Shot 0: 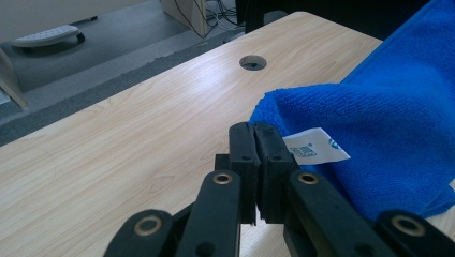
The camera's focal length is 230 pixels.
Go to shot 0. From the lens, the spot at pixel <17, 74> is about 137.5 centimeters away.
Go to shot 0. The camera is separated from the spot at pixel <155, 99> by 36.1 centimeters.
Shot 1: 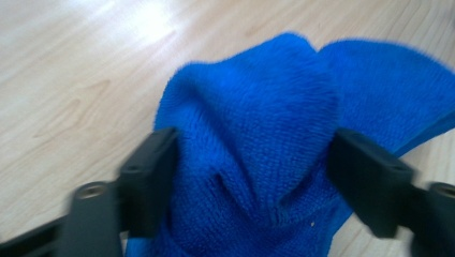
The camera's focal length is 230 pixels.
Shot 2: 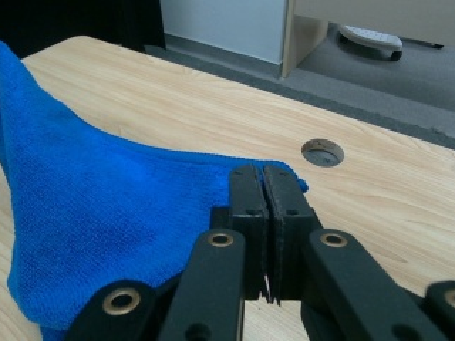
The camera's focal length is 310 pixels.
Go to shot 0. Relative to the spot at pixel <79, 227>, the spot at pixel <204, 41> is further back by 135.9 centimeters.
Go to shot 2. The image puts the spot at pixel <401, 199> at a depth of 31.5 centimeters.
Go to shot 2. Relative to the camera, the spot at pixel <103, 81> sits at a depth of 49.6 centimeters.
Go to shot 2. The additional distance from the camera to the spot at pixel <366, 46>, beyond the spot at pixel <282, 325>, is 145.4 centimeters.
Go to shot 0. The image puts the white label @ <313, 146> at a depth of 12.1 centimeters.
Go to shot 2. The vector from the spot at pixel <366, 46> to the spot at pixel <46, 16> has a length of 158.5 centimeters.
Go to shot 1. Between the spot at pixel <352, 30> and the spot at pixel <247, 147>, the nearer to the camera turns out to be the spot at pixel <247, 147>.
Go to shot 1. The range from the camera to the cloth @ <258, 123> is 8.1 centimeters.
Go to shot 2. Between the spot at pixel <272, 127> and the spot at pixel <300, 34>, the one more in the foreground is the spot at pixel <272, 127>.
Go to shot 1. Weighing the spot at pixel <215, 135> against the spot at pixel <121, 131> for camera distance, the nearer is the spot at pixel <215, 135>.
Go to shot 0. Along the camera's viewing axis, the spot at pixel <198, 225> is 5.4 centimeters out.
